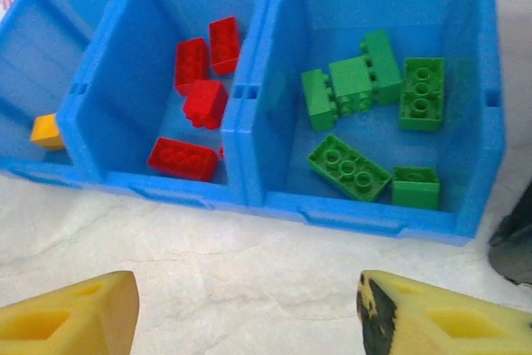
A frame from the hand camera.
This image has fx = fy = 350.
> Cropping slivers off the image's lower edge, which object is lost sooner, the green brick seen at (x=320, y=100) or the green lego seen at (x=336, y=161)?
the green lego
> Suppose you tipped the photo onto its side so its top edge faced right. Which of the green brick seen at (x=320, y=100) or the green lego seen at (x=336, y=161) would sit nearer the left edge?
the green lego
